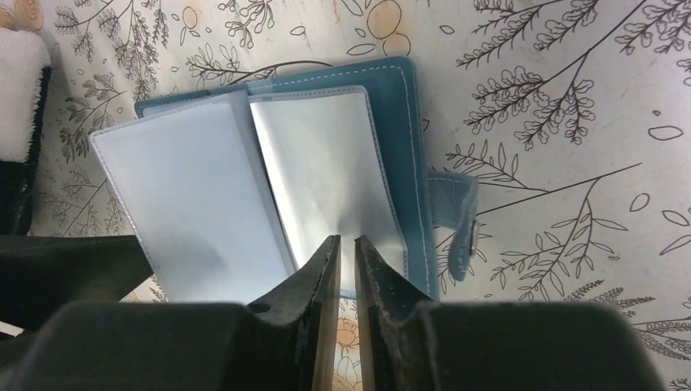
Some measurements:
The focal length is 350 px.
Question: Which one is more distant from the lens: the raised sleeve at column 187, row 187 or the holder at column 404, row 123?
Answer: the raised sleeve

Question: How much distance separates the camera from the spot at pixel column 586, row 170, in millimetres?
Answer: about 106 mm

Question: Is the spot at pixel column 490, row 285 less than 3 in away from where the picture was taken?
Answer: no

